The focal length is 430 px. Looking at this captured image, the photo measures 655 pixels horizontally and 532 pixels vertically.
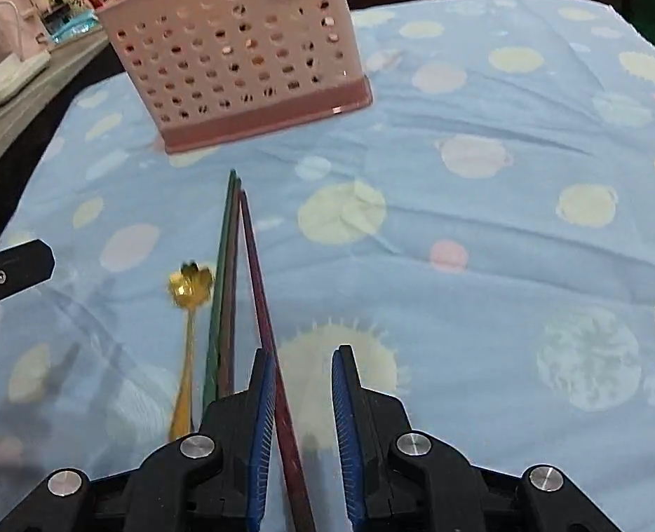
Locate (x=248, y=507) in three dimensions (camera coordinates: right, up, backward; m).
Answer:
(-0.013, -0.042, -0.066)

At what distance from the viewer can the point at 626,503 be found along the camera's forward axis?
0.122 m

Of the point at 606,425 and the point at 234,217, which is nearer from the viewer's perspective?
the point at 606,425

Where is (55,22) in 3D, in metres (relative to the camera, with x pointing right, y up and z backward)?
(-0.652, 0.592, -0.777)

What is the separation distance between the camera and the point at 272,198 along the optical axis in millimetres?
282

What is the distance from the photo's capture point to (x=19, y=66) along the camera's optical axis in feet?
1.781

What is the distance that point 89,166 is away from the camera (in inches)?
15.29

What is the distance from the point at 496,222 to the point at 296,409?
0.470ft

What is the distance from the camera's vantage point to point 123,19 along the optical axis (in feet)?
0.856

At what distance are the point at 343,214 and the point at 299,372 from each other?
10.2 cm

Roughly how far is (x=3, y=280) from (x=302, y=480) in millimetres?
145

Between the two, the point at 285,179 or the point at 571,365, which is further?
the point at 285,179

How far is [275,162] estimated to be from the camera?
0.307 m

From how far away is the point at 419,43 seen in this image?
38.7 centimetres

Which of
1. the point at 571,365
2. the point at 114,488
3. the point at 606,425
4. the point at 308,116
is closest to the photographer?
the point at 114,488

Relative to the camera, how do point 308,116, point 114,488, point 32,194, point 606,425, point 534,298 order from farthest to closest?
point 32,194 > point 308,116 > point 534,298 > point 606,425 > point 114,488

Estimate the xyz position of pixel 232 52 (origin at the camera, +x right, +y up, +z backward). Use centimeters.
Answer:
(-6.9, 15.9, -29.1)

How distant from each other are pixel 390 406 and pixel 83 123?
1.799 ft

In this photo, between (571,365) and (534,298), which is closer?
(571,365)

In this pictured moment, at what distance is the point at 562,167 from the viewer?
240 millimetres

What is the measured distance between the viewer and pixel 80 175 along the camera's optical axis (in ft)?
1.253

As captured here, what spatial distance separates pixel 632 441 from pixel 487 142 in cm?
20.4

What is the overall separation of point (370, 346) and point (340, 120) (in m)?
0.192
